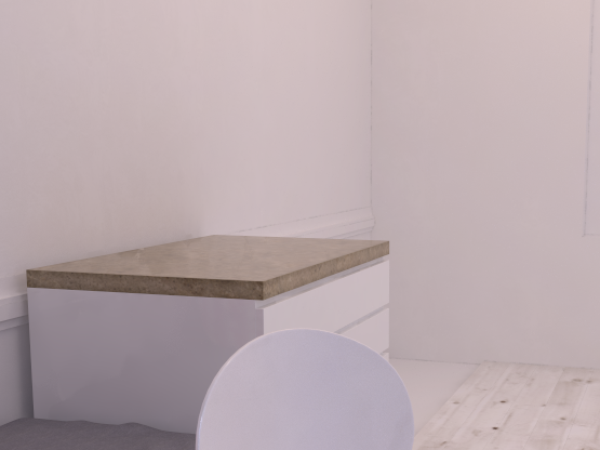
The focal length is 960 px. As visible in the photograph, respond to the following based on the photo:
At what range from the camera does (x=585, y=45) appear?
15.8 ft

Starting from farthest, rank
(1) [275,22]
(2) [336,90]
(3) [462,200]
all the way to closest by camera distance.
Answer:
(3) [462,200] > (2) [336,90] > (1) [275,22]

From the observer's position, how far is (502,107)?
499 centimetres

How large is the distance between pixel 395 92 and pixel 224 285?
310cm

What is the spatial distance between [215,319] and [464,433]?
1.84 m

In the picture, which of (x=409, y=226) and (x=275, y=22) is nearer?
(x=275, y=22)

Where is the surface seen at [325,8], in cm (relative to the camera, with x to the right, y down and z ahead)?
(13, -101, 458)

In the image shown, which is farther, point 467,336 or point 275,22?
point 467,336

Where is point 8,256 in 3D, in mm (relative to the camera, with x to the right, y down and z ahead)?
(-736, 84, 2514)

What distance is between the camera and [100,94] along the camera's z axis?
288cm

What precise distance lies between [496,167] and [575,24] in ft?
2.68

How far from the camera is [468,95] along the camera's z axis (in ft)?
16.6

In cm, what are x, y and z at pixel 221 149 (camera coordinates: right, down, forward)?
(-29, -27, 361)

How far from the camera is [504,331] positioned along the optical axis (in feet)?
16.6

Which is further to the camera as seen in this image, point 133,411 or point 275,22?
point 275,22

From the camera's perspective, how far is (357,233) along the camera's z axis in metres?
5.06

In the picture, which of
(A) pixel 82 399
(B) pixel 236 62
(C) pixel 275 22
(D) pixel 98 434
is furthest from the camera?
(C) pixel 275 22

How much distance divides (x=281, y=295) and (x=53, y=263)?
679 millimetres

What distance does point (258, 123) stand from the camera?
3912 millimetres

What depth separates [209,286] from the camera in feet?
7.62

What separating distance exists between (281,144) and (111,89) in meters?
1.28

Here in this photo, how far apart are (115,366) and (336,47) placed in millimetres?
2674

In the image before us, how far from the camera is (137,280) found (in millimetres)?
2392
